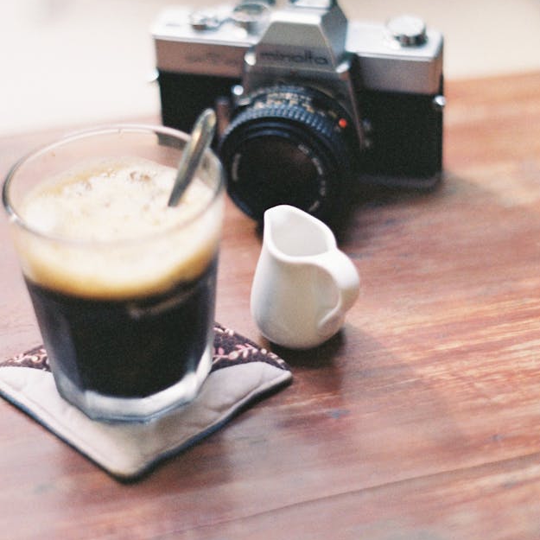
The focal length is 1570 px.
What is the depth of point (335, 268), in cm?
63.8
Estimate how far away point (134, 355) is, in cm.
59.4
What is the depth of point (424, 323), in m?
0.672
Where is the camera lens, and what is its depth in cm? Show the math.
Pixel: (290, 152)
Opposite edges: (221, 142), (355, 162)
Span in the image = √((355 - 221)² + (162 - 142)²) = 135 px
Real span ≈ 6.5 cm
Distance = focal length · real span / span in the image = 1570 · 6.5 / 135 = 75.6 cm
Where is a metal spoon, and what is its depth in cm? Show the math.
Pixel: (193, 154)
Opposite edges: (170, 206), (212, 109)
Span in the image = √((212 - 170)² + (206 - 109)²) = 106 px
Real span ≈ 4.0 cm
Distance = focal length · real span / span in the image = 1570 · 4.0 / 106 = 59.2 cm
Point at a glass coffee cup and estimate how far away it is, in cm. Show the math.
Pixel: (120, 265)
Opposite edges: (98, 130), (143, 417)
Span in the image = √((143 - 98)² + (417 - 130)²) = 291 px
Real span ≈ 11.1 cm
Distance = focal length · real span / span in the image = 1570 · 11.1 / 291 = 59.9 cm
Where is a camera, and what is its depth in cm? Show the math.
Pixel: (304, 98)
Opposite edges: (158, 60), (442, 132)
Span in the image = √((442 - 158)² + (132 - 60)²) = 293 px
Real span ≈ 14.5 cm
Distance = focal length · real span / span in the image = 1570 · 14.5 / 293 = 77.7 cm
